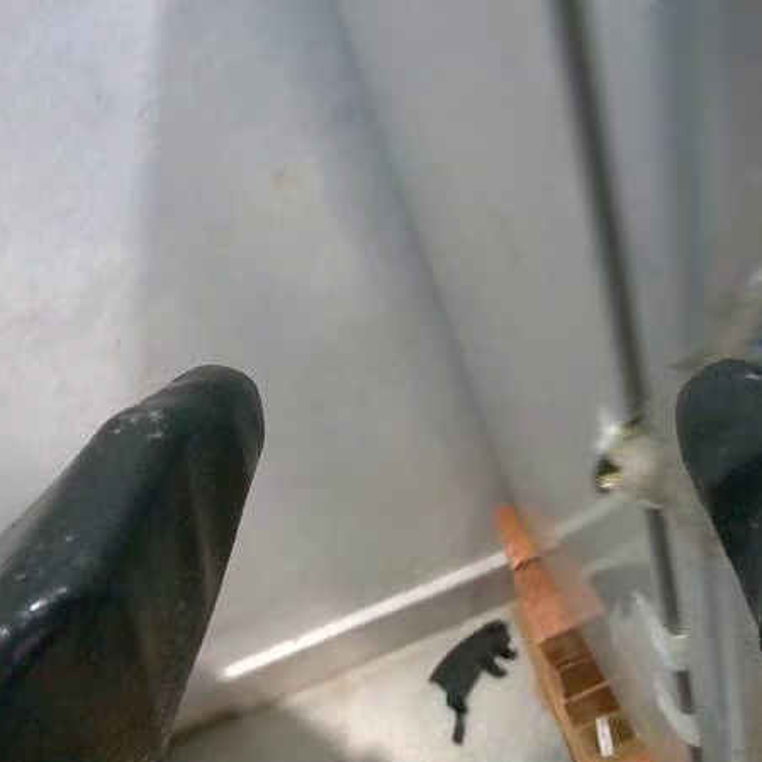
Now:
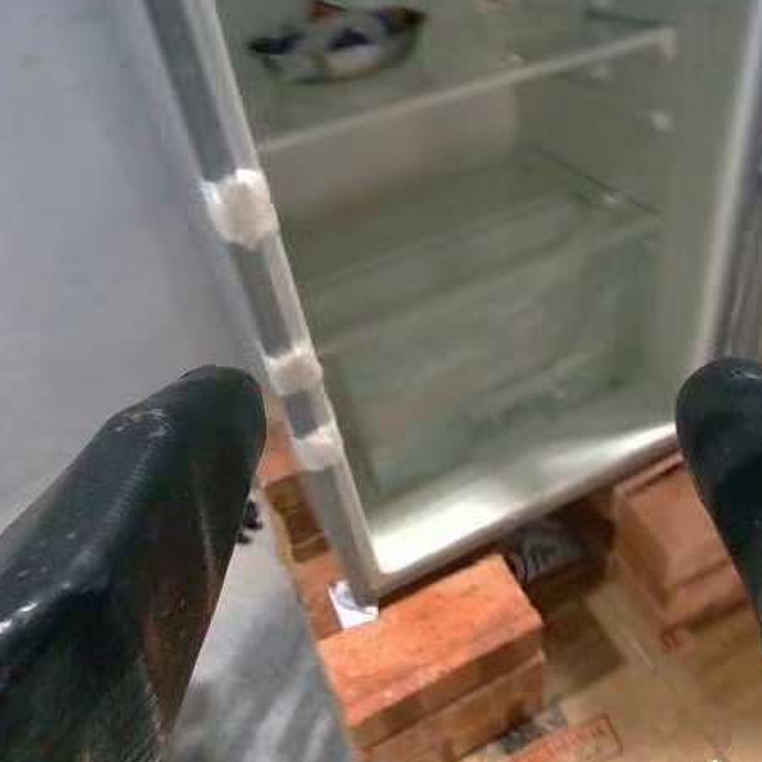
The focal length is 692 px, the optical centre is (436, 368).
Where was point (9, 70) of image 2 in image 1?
[258, 189]
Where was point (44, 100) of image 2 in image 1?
[294, 216]
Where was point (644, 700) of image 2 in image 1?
out of view
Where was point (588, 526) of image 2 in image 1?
out of view
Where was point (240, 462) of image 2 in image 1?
on the gripper
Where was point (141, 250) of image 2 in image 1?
[391, 364]
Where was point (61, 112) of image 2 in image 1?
[311, 227]
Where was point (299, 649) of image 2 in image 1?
out of view
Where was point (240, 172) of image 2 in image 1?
hidden
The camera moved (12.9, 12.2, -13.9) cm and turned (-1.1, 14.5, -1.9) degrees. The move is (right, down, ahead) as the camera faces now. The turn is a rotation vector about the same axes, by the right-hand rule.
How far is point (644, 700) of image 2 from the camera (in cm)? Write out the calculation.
Match in image 1: out of view, so can't triangulate
Depth ~ 79.2 cm
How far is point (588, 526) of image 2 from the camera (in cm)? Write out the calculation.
Match in image 1: out of view, so can't triangulate
Depth ~ 89.6 cm
